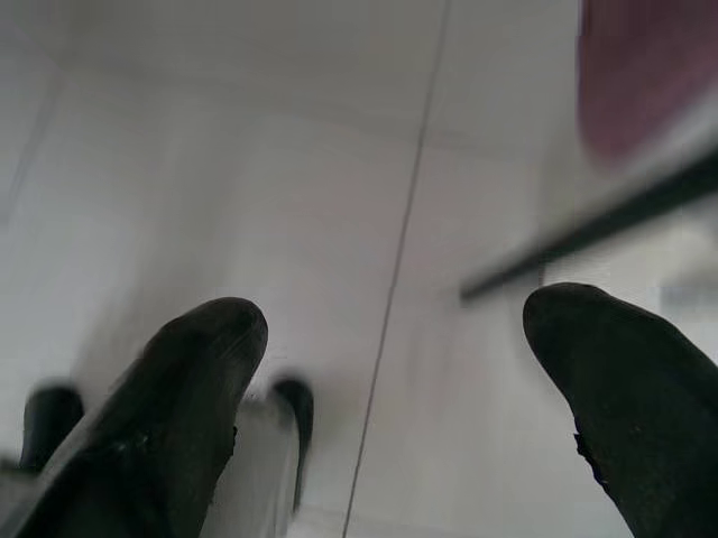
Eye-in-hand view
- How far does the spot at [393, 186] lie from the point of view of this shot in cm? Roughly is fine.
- 68 centimeters
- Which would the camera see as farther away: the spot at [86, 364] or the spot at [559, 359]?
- The spot at [86, 364]
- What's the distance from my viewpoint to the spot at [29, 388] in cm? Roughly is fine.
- 58 centimeters
